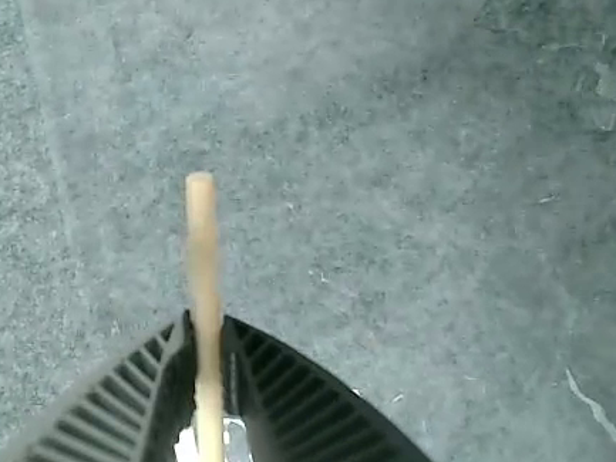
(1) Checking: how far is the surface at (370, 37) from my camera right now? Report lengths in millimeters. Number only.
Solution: 264
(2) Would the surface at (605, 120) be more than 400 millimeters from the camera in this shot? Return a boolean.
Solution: false
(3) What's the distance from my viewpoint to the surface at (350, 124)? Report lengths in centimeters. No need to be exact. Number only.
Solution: 27
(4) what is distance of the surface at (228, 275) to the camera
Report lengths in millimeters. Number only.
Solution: 278
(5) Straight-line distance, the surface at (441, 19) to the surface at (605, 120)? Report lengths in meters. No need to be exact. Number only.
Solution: 0.07
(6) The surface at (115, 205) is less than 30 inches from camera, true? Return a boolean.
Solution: true
